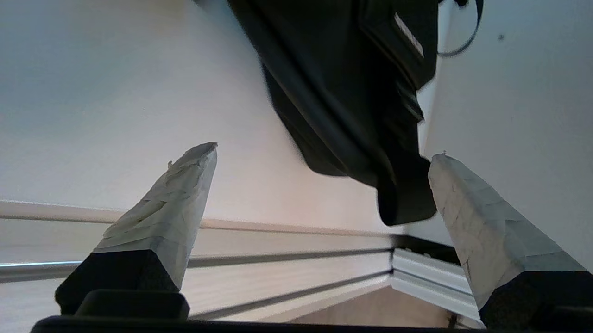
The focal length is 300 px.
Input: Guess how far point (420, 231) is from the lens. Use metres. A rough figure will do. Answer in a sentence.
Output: Measured from the camera, point (420, 231) is 0.55 m away.
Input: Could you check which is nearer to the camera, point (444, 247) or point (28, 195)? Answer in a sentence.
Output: Checking point (444, 247) against point (28, 195), the one with less depth is point (28, 195).
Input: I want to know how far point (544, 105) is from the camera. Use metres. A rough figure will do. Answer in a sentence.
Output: Relative to the camera, point (544, 105) sits at a depth of 0.48 m.
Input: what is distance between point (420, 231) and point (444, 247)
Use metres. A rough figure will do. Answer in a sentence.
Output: Taking depth into account, point (420, 231) and point (444, 247) are 0.05 m apart.
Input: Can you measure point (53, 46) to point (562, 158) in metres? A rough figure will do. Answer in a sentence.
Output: The straight-line distance between point (53, 46) and point (562, 158) is 0.60 m.
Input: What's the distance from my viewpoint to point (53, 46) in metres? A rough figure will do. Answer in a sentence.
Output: The distance between the lens and point (53, 46) is 0.13 m.
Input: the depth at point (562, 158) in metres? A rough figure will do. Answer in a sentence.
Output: The distance from the camera to point (562, 158) is 0.45 m.
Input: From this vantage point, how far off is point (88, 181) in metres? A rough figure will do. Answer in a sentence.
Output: Seen from the camera, point (88, 181) lies at a depth of 0.14 m.
